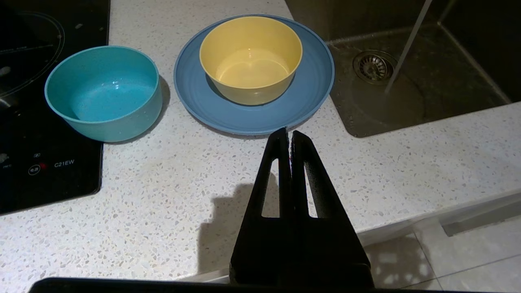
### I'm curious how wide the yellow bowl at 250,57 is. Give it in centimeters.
Maybe 12.4 cm.

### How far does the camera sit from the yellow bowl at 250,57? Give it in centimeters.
Roughly 38.0 cm from the viewpoint.

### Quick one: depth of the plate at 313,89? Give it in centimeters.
Depth: 34.5 cm.

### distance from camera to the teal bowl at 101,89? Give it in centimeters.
Approximately 34.5 cm.

